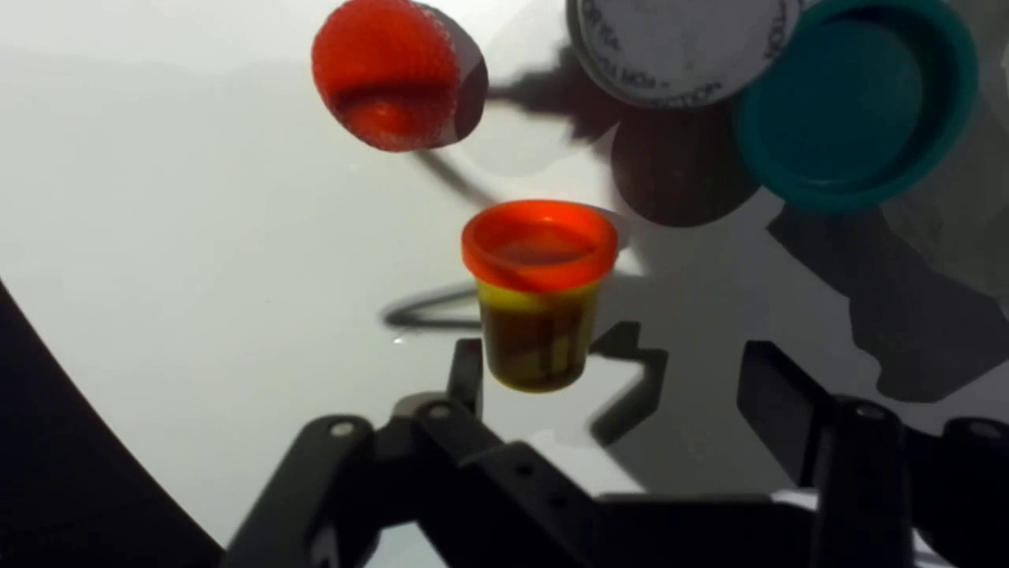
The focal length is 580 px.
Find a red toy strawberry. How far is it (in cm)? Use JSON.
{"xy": [383, 54], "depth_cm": 15.1}
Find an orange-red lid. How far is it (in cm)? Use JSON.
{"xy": [538, 243], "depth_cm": 18.7}
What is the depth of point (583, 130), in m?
0.198
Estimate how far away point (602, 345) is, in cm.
23.8
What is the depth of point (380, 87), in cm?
15.4
